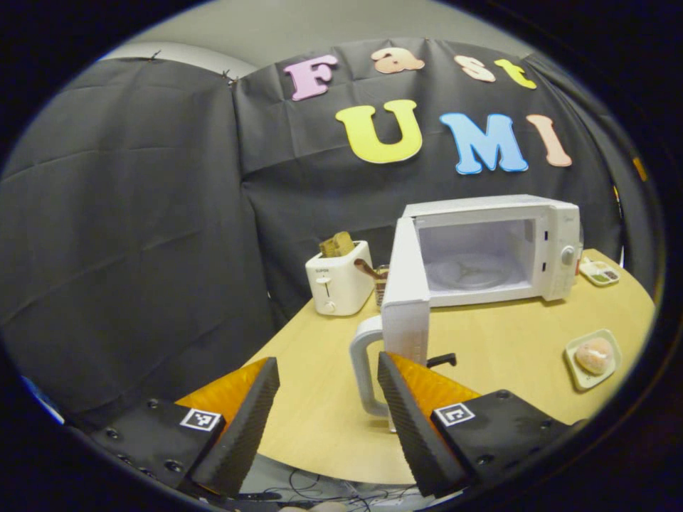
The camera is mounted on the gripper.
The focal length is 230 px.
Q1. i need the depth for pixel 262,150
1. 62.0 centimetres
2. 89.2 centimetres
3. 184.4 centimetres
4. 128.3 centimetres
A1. 2

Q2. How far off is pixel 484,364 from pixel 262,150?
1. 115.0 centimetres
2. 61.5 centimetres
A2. 1

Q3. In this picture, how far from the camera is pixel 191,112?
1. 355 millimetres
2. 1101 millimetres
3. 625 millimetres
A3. 3

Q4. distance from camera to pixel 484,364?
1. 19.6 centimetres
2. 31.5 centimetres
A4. 2

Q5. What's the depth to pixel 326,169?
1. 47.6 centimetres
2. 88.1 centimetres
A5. 2

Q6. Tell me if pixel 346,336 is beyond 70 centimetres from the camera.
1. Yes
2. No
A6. 2

